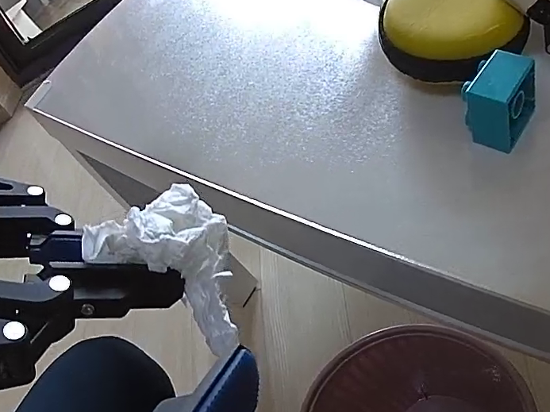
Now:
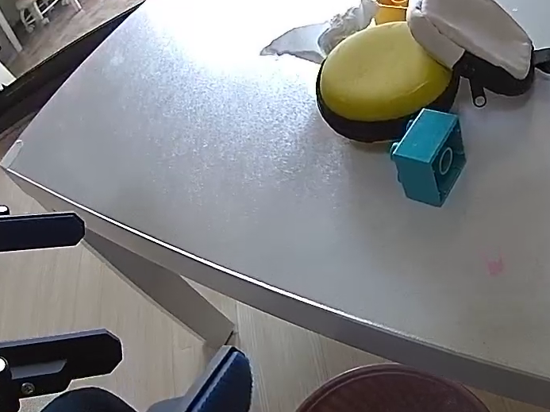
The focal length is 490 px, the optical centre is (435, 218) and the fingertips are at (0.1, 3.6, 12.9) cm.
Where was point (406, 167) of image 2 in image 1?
[479, 107]
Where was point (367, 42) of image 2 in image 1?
out of view
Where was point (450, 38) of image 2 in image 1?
out of view
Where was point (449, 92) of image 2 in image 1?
[520, 37]
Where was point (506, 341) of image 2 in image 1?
out of view
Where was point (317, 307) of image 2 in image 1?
[371, 249]
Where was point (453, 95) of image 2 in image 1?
[524, 41]
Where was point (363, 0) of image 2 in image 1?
out of view
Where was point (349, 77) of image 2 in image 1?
[418, 14]
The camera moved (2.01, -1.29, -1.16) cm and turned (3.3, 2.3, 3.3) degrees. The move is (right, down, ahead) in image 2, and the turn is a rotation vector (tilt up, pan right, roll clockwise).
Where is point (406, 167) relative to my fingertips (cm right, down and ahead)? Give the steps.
In image 1: (479, 107)
Lens distortion: small
Corrected for the turn = (479, 107) rotated by (-3.3, -2.3, -3.3) degrees = (453, 135)
Shift in x = 453 - 406 = 47 px
Pixels from centre = 453 - 435 = 18 px
Depth = (focal length * move right - pixels from centre * move ahead) / shift = (490 * 2.01 - 18 * (-1.16)) / 47 = (984.9 - (-20.88)) / 47 = 1005.78 / 47 = 21.4 cm
Right of the camera = (x - centre x) * depth / focal length = (406 - 435) * 21.4 / 490 = -1.3 cm
Down from the camera = (y - centre y) * depth / focal length = (167 - 218) * 21.4 / 490 = -2.2 cm
Offset = (right, down, depth) - fingertips = (-1.3, -2.2, 21.4) - (0.1, 3.6, 12.9) = (-1.4, -5.8, 8.5) cm
Would the fingertips close on that exact spot? no
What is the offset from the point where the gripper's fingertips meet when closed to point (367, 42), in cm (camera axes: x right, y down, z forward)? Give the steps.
In image 1: out of view, so can't triangulate
Estimated depth ≈ 25.6 cm
Right of the camera ≈ -3.8 cm
Down from the camera ≈ -9.7 cm
Offset = (right, down, depth) - fingertips = (-3.8, -9.7, 25.6) - (0.1, 3.6, 12.9) = (-3.9, -13.3, 12.7) cm
Would the fingertips close on that exact spot? no
